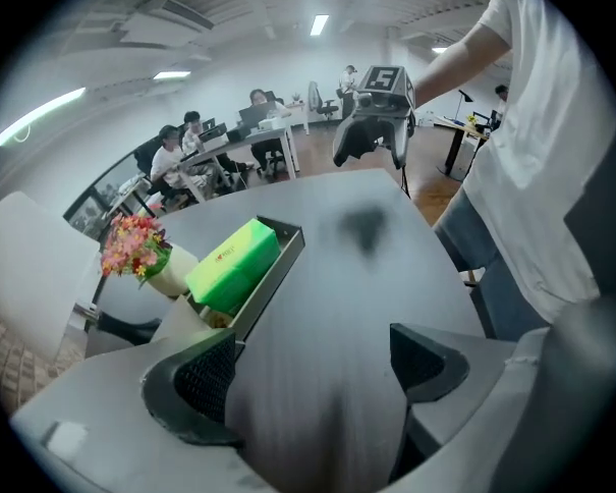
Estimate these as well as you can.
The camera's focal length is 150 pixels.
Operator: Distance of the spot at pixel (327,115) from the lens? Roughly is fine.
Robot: 135 in
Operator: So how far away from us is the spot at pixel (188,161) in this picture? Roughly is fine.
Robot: 44 in
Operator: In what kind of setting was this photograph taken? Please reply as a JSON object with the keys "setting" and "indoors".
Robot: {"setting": "office", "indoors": true}
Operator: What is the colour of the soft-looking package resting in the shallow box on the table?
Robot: The package is bright green.
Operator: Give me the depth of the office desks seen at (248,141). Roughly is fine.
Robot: 42 in
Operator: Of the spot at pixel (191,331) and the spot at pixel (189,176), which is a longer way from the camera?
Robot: The spot at pixel (189,176)
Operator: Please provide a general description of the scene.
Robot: The photograph shows a wide-angle view over a grey table, with a pair of dark gripper jaws in the foreground. A green package rests in a shallow box beside a pot of colourful flowers, while a person in a white top stands at the right near a second gripping device held above the table. Several people are seated at desks in the background.
